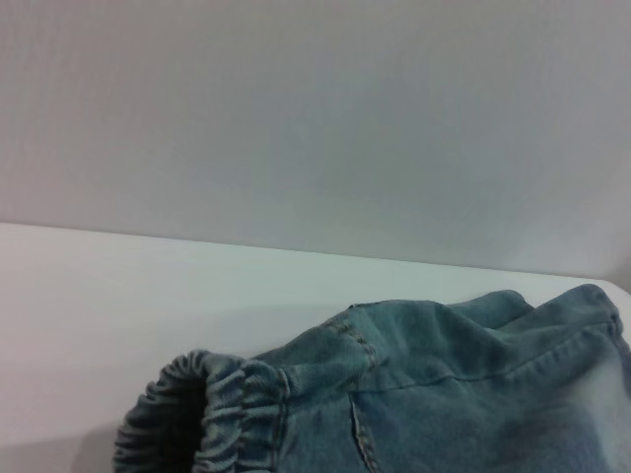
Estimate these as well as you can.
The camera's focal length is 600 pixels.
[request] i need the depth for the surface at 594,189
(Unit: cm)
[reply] Approx. 60.6 centimetres.
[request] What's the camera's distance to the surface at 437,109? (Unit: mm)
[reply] Approx. 419 millimetres.
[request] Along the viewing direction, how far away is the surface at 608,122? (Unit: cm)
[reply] Approx. 53.7 centimetres.
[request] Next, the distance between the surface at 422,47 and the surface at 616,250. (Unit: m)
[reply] Approx. 0.485 metres.
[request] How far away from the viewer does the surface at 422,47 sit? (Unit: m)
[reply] Approx. 0.376 metres.
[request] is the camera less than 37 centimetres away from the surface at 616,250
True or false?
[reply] False.
